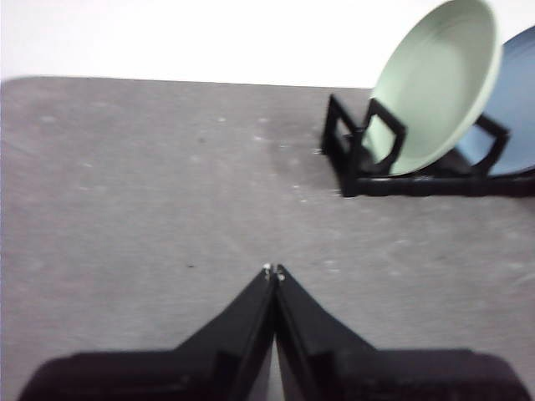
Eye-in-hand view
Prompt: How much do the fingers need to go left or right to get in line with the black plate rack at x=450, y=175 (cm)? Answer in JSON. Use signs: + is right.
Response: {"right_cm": 20.3}

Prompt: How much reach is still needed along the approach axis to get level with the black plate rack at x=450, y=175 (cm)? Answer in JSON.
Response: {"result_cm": 31.9}

